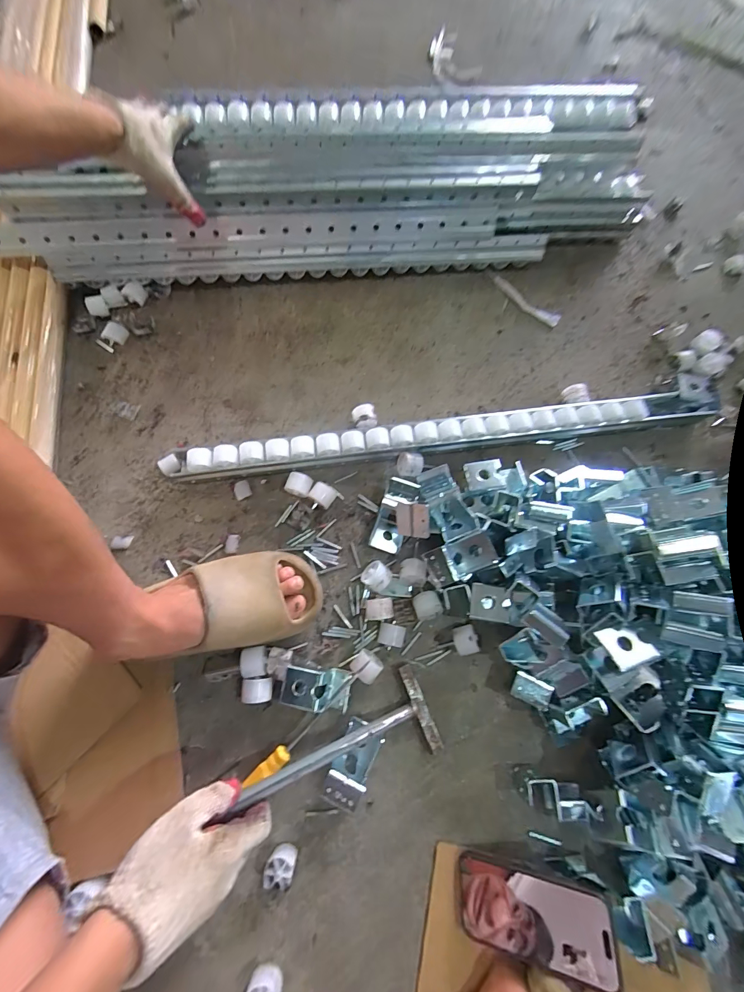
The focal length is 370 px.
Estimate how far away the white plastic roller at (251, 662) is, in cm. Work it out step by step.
Edges: (253, 647), (253, 678)
Real size ≈ 4.0 cm
Size in the image = 678 − 647 = 31 px
Depth = focal length × real size ÷ size in the image = 370 × 4.0 ÷ 31 = 47.7 cm
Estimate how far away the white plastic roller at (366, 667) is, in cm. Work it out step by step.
Edges: (353, 657), (378, 676)
Real size ≈ 4.0 cm
Size in the image = √((378 − 353)² + (676 − 657)²) = 31 px
Depth = focal length × real size ÷ size in the image = 370 × 4.0 ÷ 31 = 47.7 cm
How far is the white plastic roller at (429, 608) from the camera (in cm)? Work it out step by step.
Edges: (422, 591), (432, 619)
Real size ≈ 4.1 cm
Size in the image = √((432 − 422)² + (619 − 591)²) = 30 px
Depth = focal length × real size ÷ size in the image = 370 × 4.1 ÷ 30 = 50.6 cm
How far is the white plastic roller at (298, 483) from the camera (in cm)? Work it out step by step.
Edges: (286, 480), (311, 489)
Real size ≈ 3.8 cm
Size in the image = √((311 − 286)² + (489 − 480)²) = 27 px
Depth = focal length × real size ÷ size in the image = 370 × 3.8 ÷ 27 = 52.1 cm
